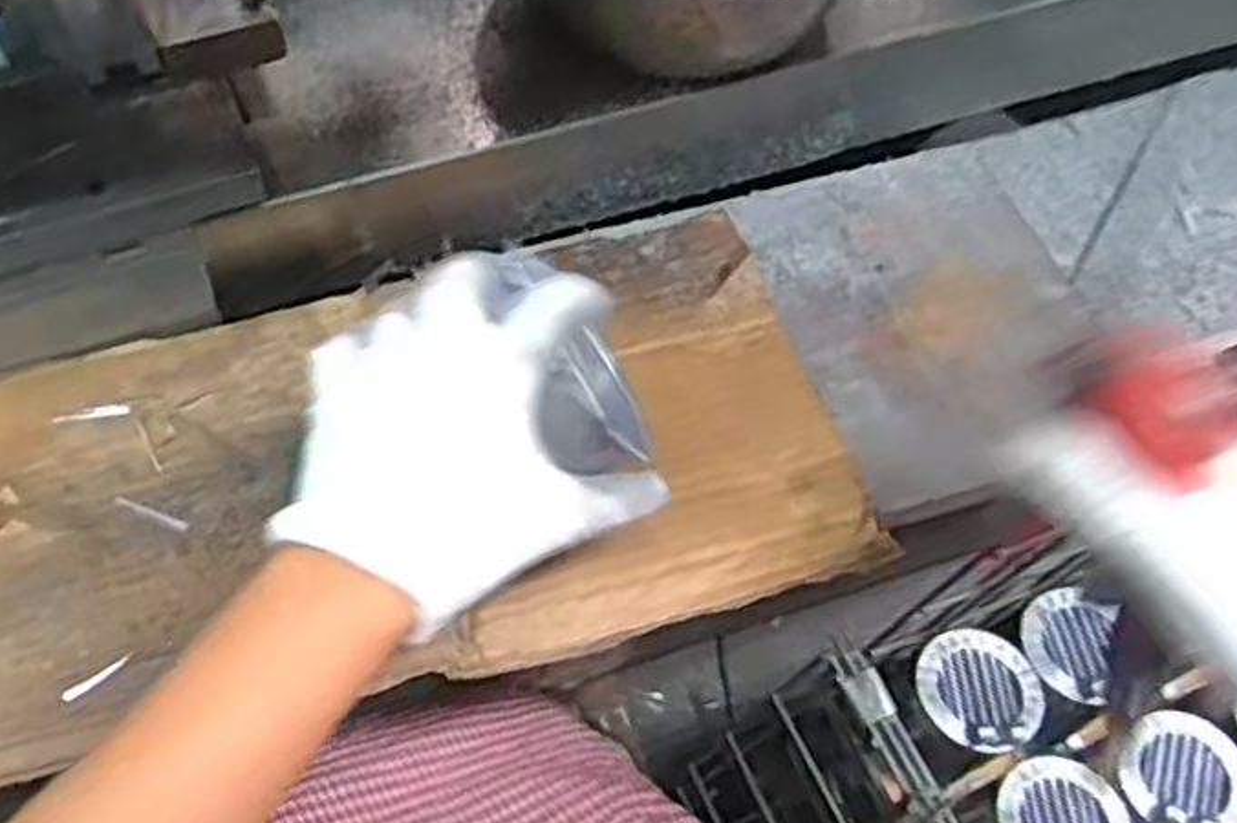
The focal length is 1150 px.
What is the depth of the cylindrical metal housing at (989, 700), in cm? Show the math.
Edges: (915, 692), (1045, 692)
True size ≈ 9.0 cm
Apparent size = 1045 − 915 = 130 px
Depth = focal length × true size / apparent size = 1150 × 9.0 / 130 = 79.6 cm
